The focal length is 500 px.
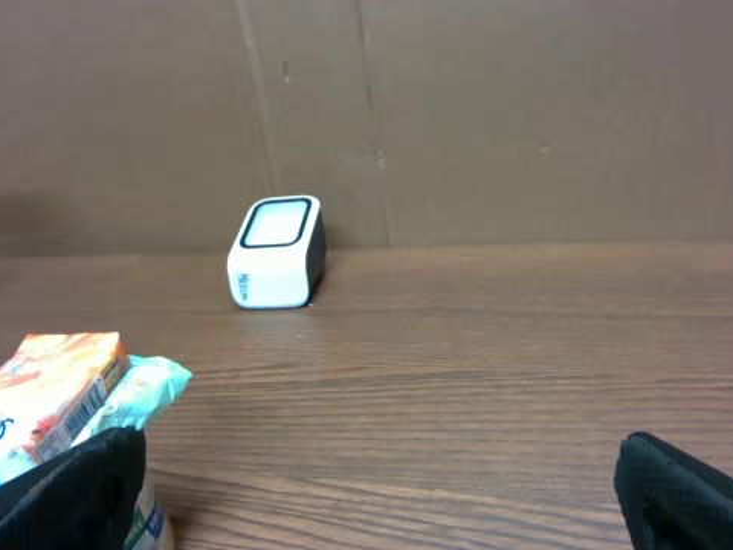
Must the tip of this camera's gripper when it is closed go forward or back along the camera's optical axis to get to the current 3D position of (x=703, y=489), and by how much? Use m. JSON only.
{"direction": "back", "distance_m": 0.026}

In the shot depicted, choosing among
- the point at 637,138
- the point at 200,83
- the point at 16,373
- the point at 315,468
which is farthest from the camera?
the point at 200,83

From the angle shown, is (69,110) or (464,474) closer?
(464,474)

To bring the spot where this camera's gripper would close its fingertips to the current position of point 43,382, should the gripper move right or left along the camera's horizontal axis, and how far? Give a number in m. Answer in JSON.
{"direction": "left", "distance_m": 0.152}

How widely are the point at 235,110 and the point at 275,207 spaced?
15.0 centimetres

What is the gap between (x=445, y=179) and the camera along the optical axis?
59.9cm

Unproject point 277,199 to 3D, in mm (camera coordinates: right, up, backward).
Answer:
(-106, 90, -594)

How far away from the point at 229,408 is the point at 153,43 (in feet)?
1.57

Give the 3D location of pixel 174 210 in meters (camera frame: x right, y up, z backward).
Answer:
(-0.279, 0.095, -0.730)

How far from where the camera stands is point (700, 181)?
525 mm

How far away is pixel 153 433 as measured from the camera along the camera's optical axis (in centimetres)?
38.9

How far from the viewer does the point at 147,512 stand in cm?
26.5

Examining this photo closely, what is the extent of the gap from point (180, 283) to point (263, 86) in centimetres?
26.9

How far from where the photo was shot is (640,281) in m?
0.49

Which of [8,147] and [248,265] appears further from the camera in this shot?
[8,147]

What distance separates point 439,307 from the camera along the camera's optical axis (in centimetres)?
49.8

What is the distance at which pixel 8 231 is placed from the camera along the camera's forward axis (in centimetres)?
85.1

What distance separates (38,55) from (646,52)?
29.78 inches

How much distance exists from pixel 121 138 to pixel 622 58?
0.64m

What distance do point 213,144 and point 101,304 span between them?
248mm

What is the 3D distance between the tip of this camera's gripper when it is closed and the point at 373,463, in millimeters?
252

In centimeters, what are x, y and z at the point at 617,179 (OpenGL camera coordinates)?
(28.4, 10.8, -54.7)

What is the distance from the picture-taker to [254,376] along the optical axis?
1.434 feet

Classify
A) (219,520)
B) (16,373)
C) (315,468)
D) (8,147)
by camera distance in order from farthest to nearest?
(8,147) → (315,468) → (219,520) → (16,373)

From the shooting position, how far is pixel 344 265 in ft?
2.05

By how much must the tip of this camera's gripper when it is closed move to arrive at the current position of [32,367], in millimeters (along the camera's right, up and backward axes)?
(-163, -10, -146)

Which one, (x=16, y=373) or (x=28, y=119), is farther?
(x=28, y=119)
